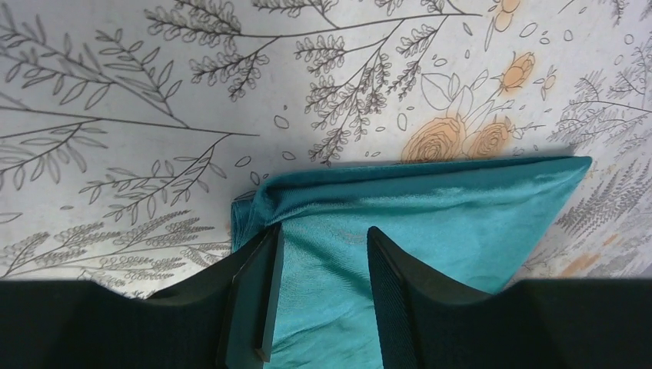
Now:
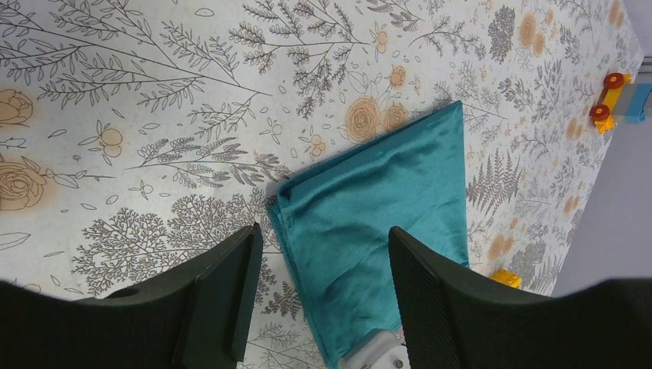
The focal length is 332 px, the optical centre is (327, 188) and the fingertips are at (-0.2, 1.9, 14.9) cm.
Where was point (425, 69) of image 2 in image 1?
[574, 53]
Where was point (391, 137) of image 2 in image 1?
[473, 171]
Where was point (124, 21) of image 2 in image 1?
out of view
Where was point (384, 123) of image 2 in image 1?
[469, 151]
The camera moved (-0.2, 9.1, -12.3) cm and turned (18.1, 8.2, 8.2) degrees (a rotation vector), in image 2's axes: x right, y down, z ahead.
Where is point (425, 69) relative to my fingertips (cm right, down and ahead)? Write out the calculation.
Match in image 1: (574, 53)
Lens distortion: small
With the camera's turn undone = (574, 53) rotated by (-18.1, -8.2, -8.2) degrees = (480, 146)
Disparity in y = 146 − 69 = 77 px
Pixels from centre = 146 − 188 = -42 px
Depth = (focal length × move down − pixels from centre × move ahead) / disparity = (332 × 9.1 − (-42) × (-12.3)) / 77 = (3021.2 − 516.6) / 77 = 2504.6 / 77 = 32.5 cm
Right of the camera = (x − centre x) × depth / focal length = (425 − 327) × 32.5 / 332 = 9.6 cm
Down from the camera = (y − centre y) × depth / focal length = (69 − 188) × 32.5 / 332 = -11.6 cm
From the fingertips = (right, down, depth) − fingertips = (9.6, -11.6, 32.5) − (-0.2, 1.9, 14.9) = (9.8, -13.5, 17.6) cm
Is that point where the fingertips would close? no
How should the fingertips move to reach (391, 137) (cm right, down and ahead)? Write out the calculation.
Match in image 1: (473, 171)
Lens distortion: small
With the camera's turn undone = (473, 171) rotated by (-18.1, -8.2, -8.2) degrees = (426, 259)
Disparity in y = 259 − 137 = 122 px
Pixels from centre = 259 − 188 = 71 px
Depth = (focal length × move down − pixels from centre × move ahead) / disparity = (332 × 9.1 − 71 × (-12.3)) / 122 = (3021.2 − (-873.3)) / 122 = 3894.5 / 122 = 31.9 cm
Right of the camera = (x − centre x) × depth / focal length = (391 − 327) × 31.9 / 332 = 6.1 cm
Down from the camera = (y − centre y) × depth / focal length = (137 − 188) × 31.9 / 332 = -4.9 cm
From the fingertips = (right, down, depth) − fingertips = (6.1, -4.9, 31.9) − (-0.2, 1.9, 14.9) = (6.3, -6.8, 17.0) cm
Is that point where the fingertips would close? no
